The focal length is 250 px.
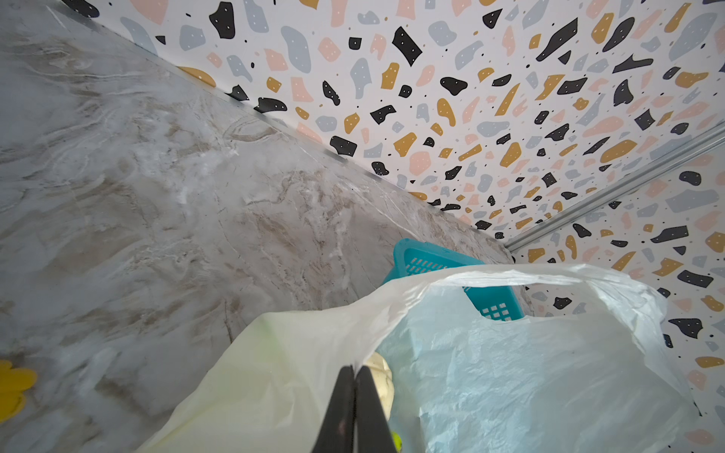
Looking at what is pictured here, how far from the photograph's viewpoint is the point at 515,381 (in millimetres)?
202

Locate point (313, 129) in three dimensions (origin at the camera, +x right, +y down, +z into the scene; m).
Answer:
(-0.086, -0.197, 0.488)

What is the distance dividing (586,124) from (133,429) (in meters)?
0.801

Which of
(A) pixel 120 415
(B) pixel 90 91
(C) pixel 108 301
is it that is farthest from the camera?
(B) pixel 90 91

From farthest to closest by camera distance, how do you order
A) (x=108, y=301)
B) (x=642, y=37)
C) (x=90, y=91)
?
(x=642, y=37) → (x=90, y=91) → (x=108, y=301)

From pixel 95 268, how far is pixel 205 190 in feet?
0.407

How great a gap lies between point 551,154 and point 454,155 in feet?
0.754

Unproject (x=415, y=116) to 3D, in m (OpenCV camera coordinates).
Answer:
(0.110, -0.219, 0.485)

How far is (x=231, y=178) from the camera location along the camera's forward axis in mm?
331

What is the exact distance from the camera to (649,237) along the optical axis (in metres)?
0.614

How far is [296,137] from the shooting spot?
1.480 feet

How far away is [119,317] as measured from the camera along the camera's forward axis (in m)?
0.208

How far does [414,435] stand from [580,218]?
817 millimetres

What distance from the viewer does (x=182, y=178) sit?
11.51 inches

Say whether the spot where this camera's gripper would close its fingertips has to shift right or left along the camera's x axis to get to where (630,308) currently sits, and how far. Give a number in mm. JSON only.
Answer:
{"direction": "right", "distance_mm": 157}

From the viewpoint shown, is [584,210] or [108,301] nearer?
[108,301]

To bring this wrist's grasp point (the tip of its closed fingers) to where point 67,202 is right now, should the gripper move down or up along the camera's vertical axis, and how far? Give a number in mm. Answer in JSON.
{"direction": "up", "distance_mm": 82}

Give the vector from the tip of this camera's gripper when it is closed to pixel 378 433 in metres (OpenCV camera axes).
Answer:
(0.006, -0.005, -0.030)

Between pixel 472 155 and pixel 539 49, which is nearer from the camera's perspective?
pixel 539 49

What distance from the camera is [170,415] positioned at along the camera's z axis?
0.651 feet

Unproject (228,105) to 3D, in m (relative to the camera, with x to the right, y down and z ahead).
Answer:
(-0.199, -0.191, 0.389)

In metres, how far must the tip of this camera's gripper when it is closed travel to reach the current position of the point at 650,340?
0.177

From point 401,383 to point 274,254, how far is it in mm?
197

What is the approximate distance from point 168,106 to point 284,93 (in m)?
0.174

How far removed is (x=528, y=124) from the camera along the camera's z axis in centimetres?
51.6

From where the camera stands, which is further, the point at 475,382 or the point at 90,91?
the point at 90,91

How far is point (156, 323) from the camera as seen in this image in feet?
0.719
